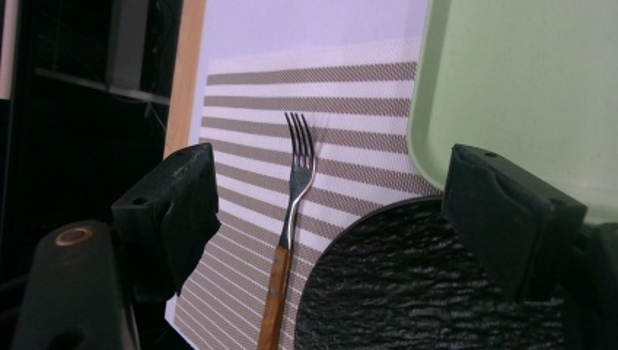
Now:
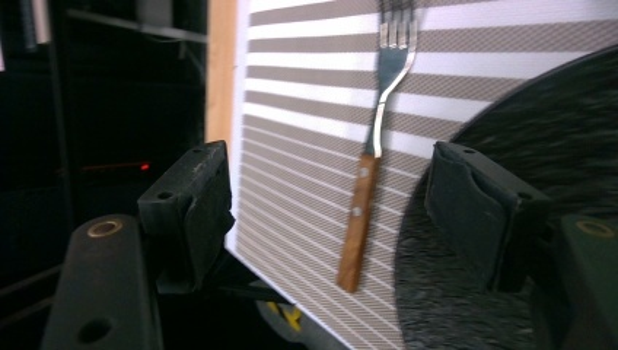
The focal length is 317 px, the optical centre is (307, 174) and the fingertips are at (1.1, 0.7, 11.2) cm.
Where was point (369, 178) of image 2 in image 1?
[282, 266]
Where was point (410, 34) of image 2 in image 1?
[312, 159]
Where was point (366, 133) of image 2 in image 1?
[282, 228]
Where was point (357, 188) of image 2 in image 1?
[273, 273]
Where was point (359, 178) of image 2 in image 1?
[274, 266]
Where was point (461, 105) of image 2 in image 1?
[344, 216]
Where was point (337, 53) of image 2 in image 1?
[263, 162]
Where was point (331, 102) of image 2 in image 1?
[258, 199]
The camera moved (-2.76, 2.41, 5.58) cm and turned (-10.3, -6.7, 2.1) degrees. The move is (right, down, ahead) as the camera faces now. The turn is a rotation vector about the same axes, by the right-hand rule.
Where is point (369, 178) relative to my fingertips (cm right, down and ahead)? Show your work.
Same point in image 1: (282, 266)
Lens distortion: small
With the camera's turn undone = (282, 266) rotated by (10.3, 6.7, -2.1) degrees = (322, 207)
Shift in x = 322 - 369 = -47 px
Pixels from centre = 322 - 307 = 15 px
Depth = (focal length · move right - pixels from centre · move ahead) / shift = (317 · (-2.76) - 15 · 5.58) / (-47) = (-874.92 - 83.7) / (-47) = -958.62 / (-47) = 20.4 cm
Right of the camera = (x - centre x) · depth / focal length = (369 - 307) · 20.4 / 317 = 4.0 cm
Down from the camera = (y - centre y) · depth / focal length = (178 - 174) · 20.4 / 317 = 0.3 cm
From the fingertips = (right, down, depth) - fingertips = (4.0, 0.3, 20.4) - (1.1, 0.7, 11.2) = (2.9, -0.4, 9.2) cm
Between the fingers? no
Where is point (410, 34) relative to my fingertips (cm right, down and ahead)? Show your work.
Same point in image 1: (312, 159)
Lens distortion: small
With the camera's turn undone = (312, 159) rotated by (10.3, 6.7, -2.1) degrees = (348, 99)
Shift in y = 99 - 34 = 65 px
Pixels from centre = 99 - 174 = -75 px
Depth = (focal length · move down - pixels from centre · move ahead) / shift = (317 · 2.41 - (-75) · 5.58) / 65 = (763.97 - (-418.5)) / 65 = 1182.47 / 65 = 18.2 cm
Right of the camera = (x - centre x) · depth / focal length = (410 - 307) · 18.2 / 317 = 5.9 cm
Down from the camera = (y - centre y) · depth / focal length = (34 - 174) · 18.2 / 317 = -8.0 cm
From the fingertips = (right, down, depth) - fingertips = (5.9, -8.0, 18.2) - (1.1, 0.7, 11.2) = (4.8, -8.7, 7.0) cm
Between the fingers? no
